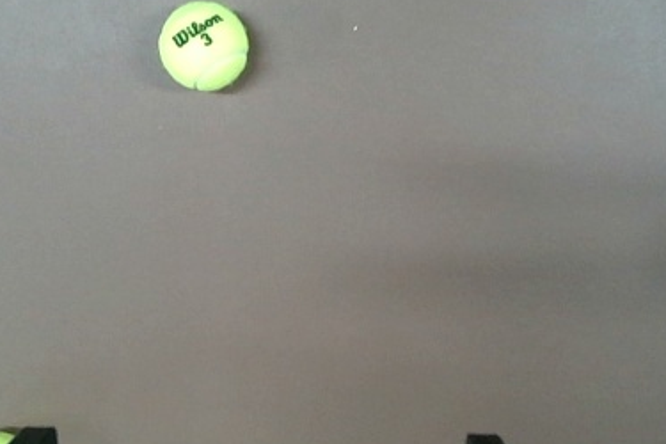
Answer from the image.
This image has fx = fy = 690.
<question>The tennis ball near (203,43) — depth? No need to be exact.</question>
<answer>About 51cm from the camera.</answer>
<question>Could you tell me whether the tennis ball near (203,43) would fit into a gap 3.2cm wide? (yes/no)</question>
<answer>no</answer>
